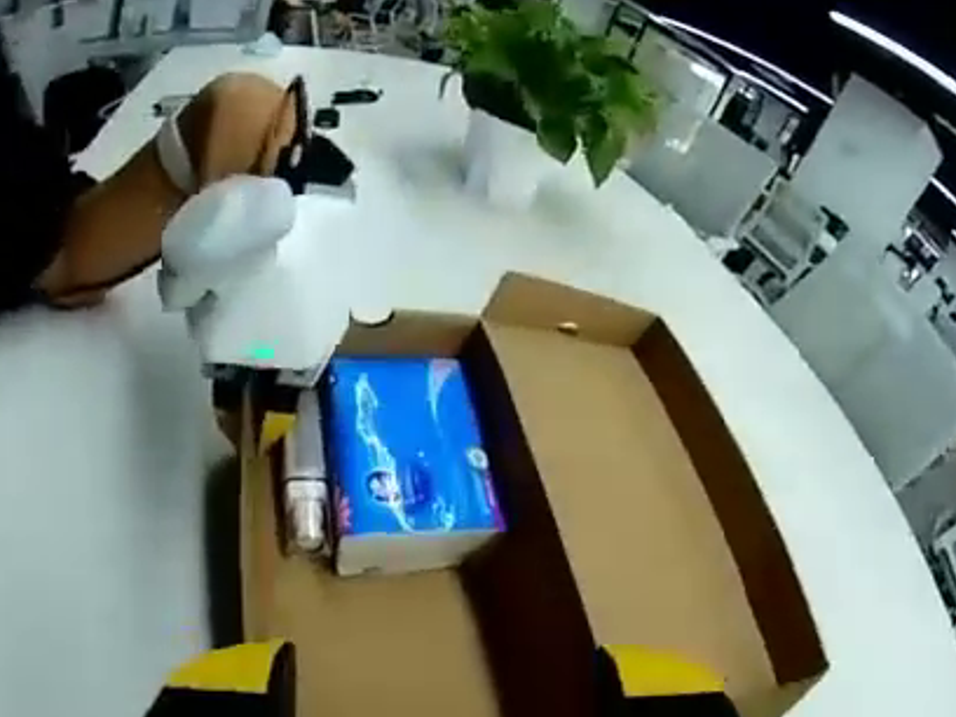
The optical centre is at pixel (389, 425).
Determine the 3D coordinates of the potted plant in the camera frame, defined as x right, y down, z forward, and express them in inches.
(6.8, -17.6, 20.9)
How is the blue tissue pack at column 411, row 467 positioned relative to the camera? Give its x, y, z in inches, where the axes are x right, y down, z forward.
(-0.2, 0.9, 11.2)
